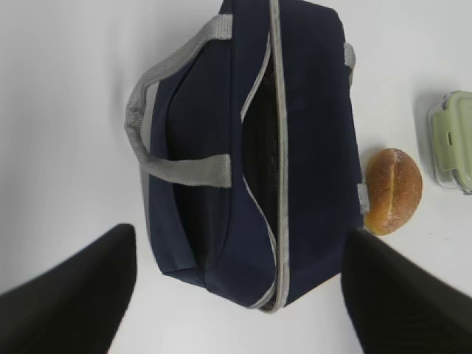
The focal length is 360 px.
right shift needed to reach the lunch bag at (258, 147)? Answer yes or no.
yes
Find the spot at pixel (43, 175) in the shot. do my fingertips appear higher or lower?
lower
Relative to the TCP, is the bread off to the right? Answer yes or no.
yes
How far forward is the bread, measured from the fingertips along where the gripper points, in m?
0.300
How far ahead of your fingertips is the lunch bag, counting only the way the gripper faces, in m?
0.158
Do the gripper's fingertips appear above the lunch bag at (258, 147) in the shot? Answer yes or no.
no
